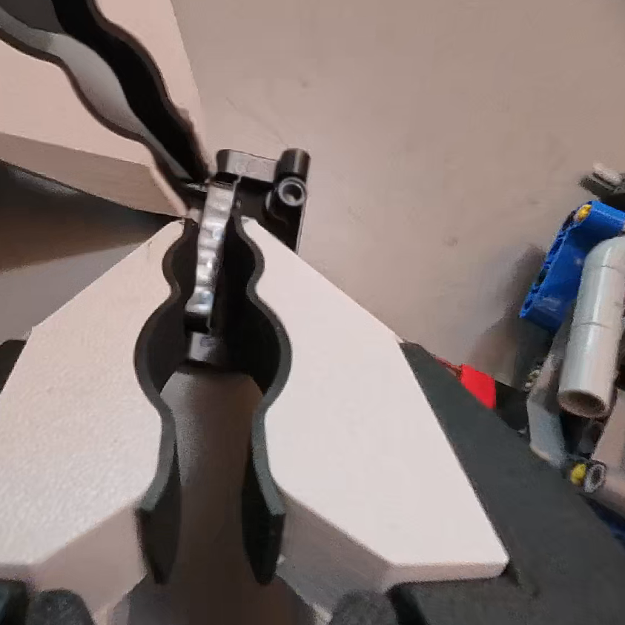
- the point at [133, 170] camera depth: 125 mm
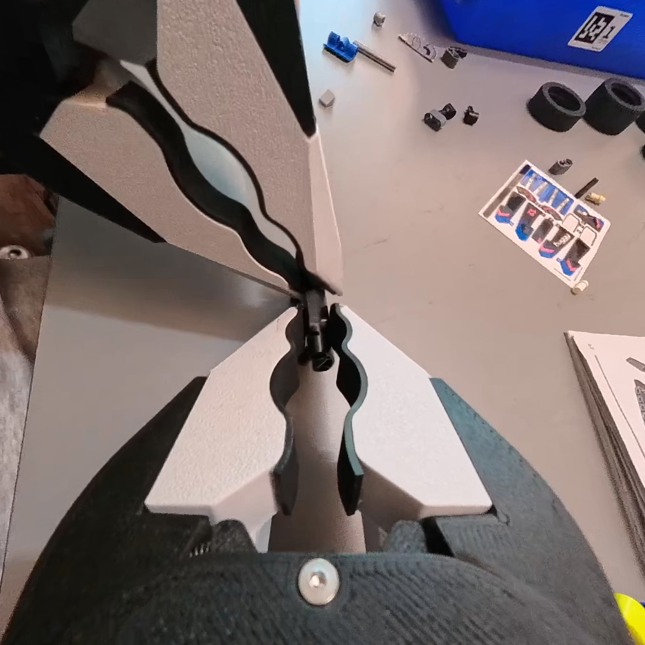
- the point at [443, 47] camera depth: 322 mm
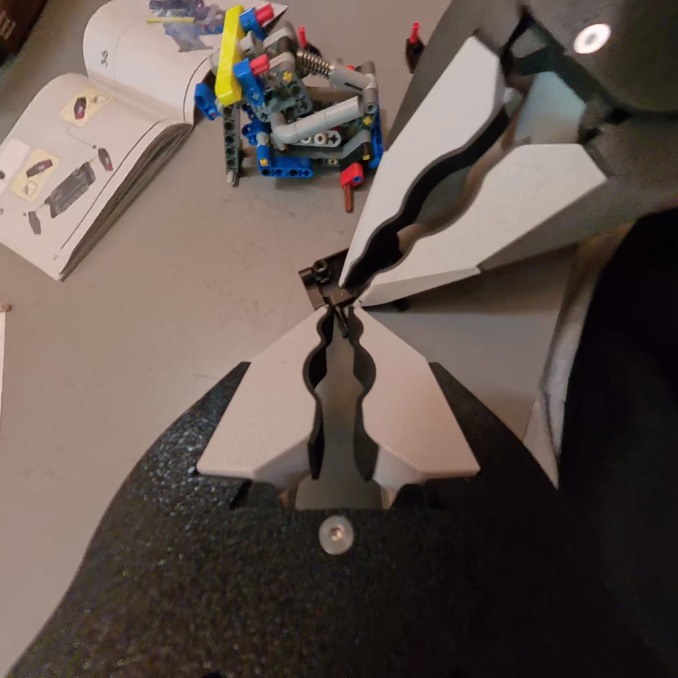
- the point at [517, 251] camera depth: 98 mm
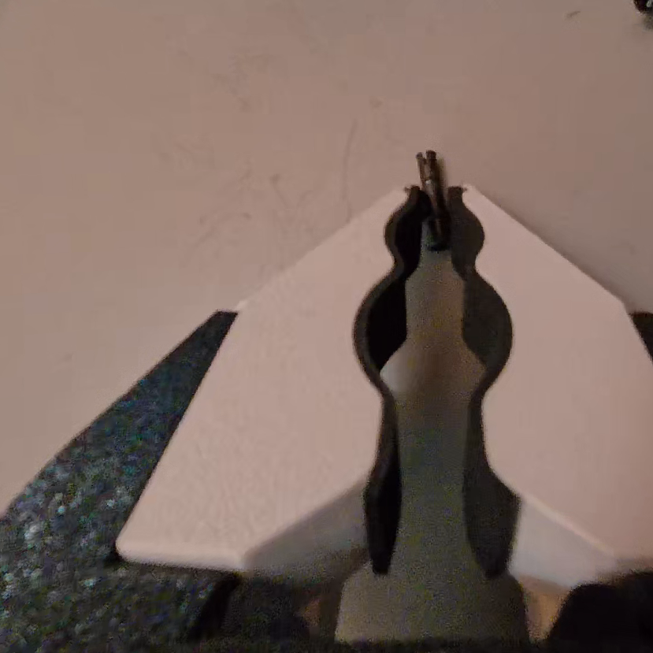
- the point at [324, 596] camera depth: 81 mm
